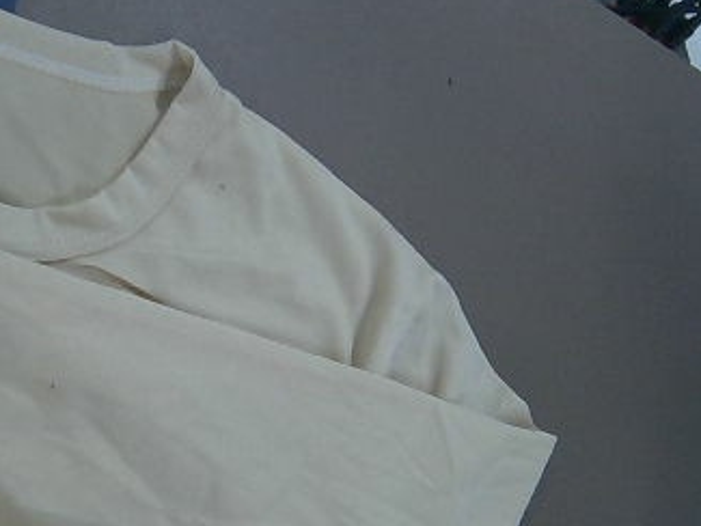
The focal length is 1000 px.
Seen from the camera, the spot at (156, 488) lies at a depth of 0.32 meters.
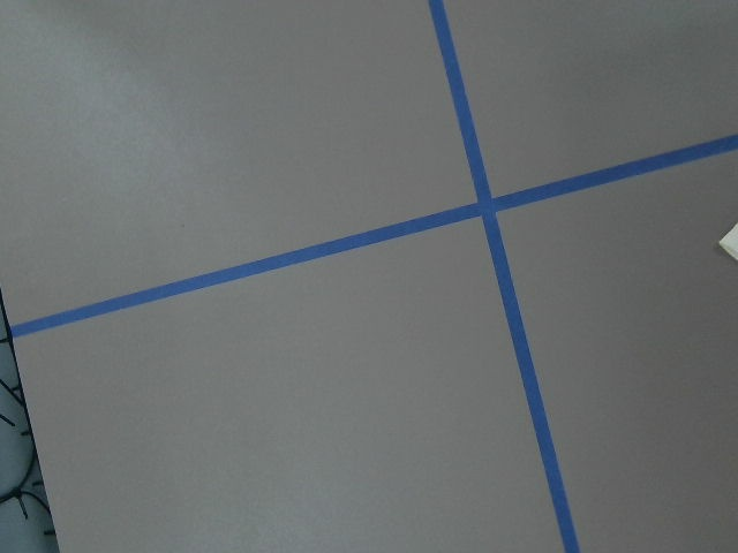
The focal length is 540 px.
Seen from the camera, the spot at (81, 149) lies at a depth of 0.46 meters.
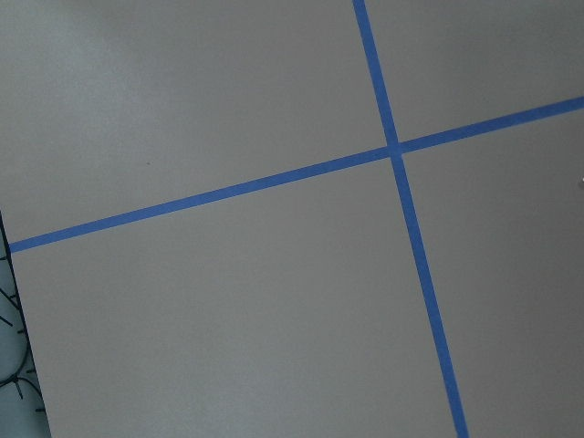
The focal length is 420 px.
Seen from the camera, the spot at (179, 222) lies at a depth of 0.40 meters.
